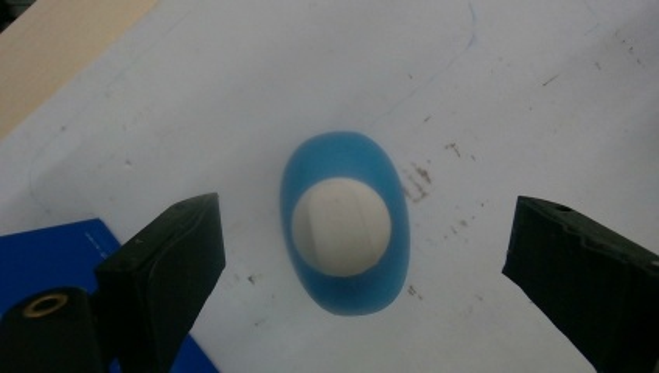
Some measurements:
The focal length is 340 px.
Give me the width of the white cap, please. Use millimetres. ~32 mm
